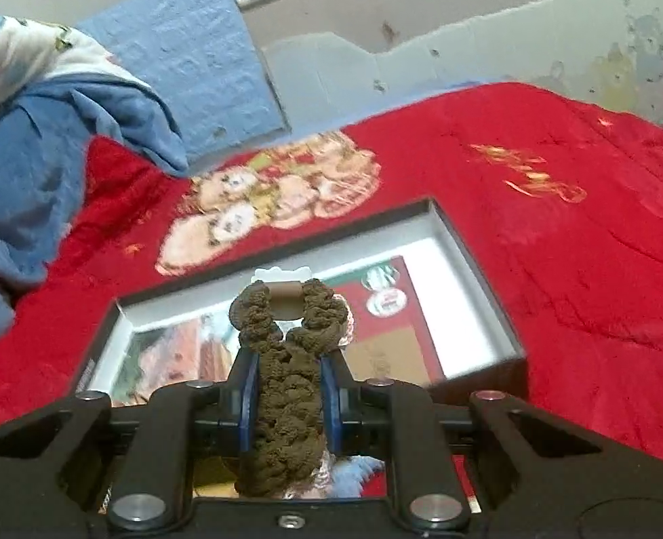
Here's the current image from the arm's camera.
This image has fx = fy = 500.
From where this photo was taken, how far away is the spot at pixel x=94, y=451 (cm)? Digits only.
Answer: 7.5
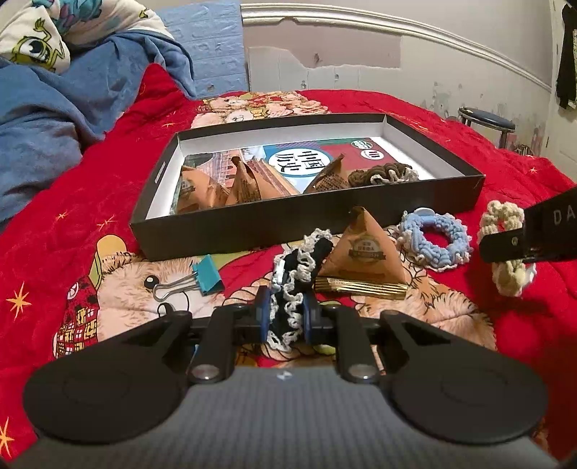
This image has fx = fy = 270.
From where this photo was taken, how far away is the spot at pixel x=487, y=62 (cm)? Digits only.
Answer: 106.3
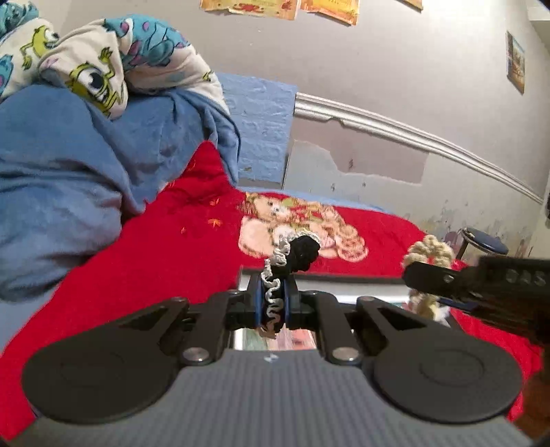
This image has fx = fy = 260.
From where this photo was taken, how far away is the spot at pixel x=75, y=360 (cm)? Digits only.
Answer: 4.5
